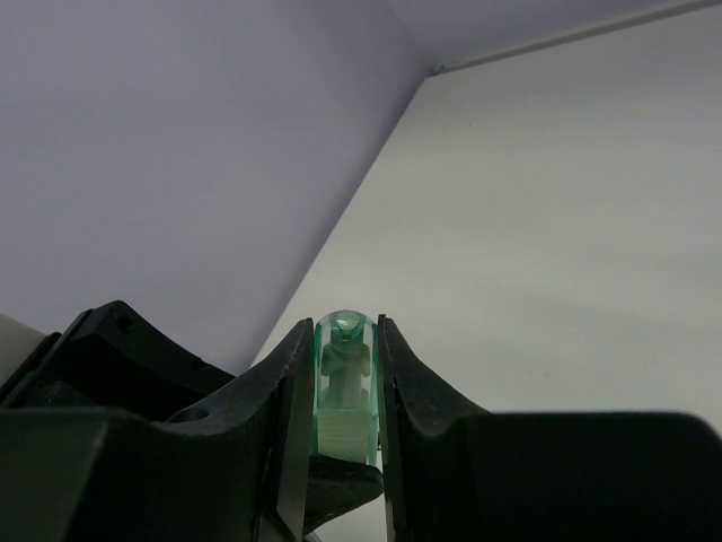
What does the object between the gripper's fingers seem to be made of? It seems to be made of clear, green-tinted plastic or glass.
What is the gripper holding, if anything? A translucent green tube-like object
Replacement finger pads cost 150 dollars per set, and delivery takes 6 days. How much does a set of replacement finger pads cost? A set of replacement finger pads costs 150 dollars.
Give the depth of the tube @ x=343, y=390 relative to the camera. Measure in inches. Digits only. 6.0
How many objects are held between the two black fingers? There is one object held between them.
